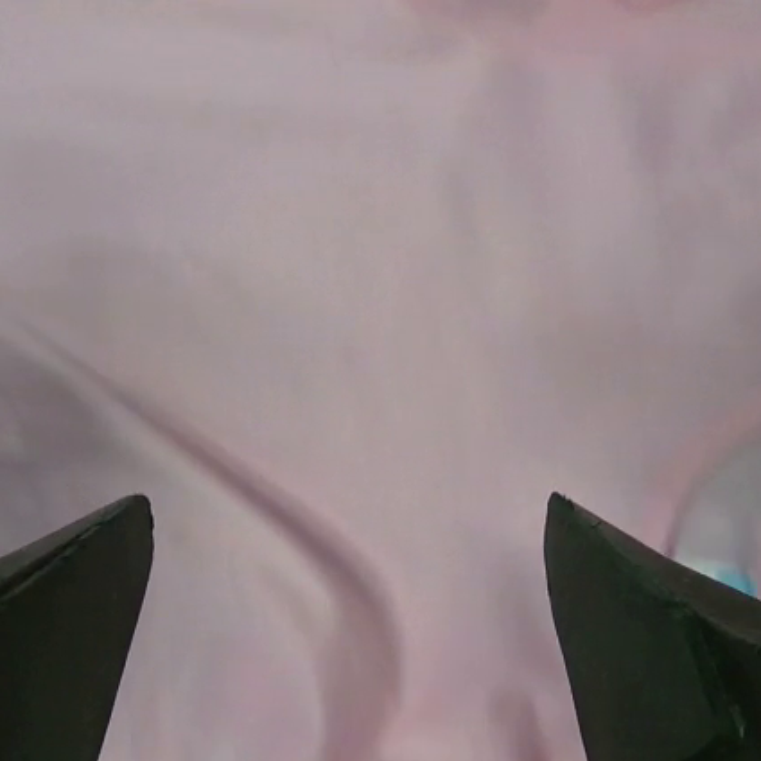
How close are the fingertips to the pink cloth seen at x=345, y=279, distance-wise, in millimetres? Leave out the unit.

193

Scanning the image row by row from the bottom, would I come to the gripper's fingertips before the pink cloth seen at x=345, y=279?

yes

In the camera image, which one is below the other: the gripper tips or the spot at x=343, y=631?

the spot at x=343, y=631

